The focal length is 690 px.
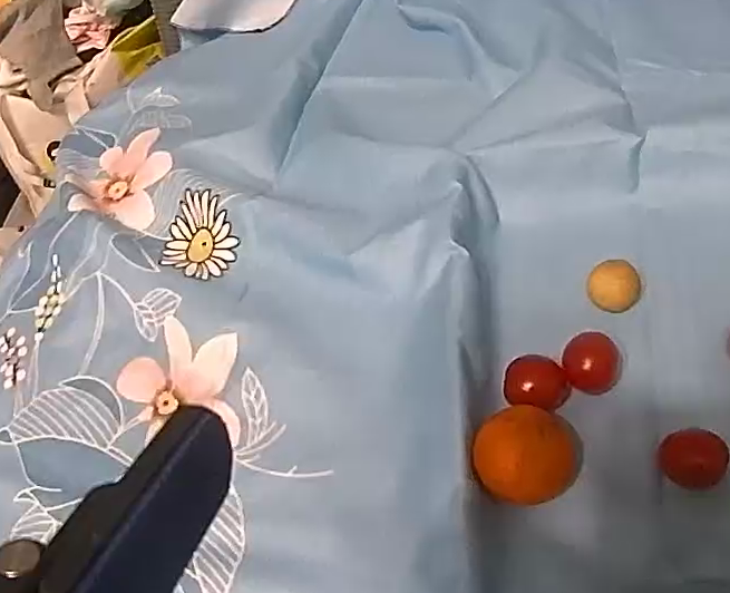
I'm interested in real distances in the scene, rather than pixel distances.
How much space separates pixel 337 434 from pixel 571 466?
0.112m

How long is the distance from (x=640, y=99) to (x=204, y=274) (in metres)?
0.299

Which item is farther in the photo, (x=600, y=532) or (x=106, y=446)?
(x=106, y=446)

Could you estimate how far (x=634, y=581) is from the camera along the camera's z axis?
9.43 inches

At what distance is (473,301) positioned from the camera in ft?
1.053

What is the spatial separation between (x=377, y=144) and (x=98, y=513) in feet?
1.118

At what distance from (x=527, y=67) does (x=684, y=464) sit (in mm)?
300

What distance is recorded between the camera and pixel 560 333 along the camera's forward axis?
0.326 m

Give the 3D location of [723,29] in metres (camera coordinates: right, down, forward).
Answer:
(0.276, -0.209, 0.452)

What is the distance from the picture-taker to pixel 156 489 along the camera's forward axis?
0.091 metres

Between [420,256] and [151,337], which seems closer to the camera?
[420,256]

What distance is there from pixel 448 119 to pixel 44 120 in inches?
17.00

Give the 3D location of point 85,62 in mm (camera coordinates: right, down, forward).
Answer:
(-322, -242, 685)

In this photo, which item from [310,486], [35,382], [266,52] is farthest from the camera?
[266,52]

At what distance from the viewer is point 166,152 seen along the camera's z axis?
0.460 m

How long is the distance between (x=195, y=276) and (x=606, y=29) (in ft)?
1.178

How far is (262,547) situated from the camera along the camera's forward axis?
29.2 cm

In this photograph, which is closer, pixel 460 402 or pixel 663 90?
pixel 460 402

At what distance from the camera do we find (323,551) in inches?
11.22

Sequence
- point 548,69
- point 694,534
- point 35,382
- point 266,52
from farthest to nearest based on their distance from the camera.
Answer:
point 266,52 > point 548,69 > point 35,382 > point 694,534

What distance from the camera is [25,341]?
0.409 meters

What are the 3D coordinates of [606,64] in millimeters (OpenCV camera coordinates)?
(167, -164, 439)

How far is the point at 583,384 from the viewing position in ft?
0.963
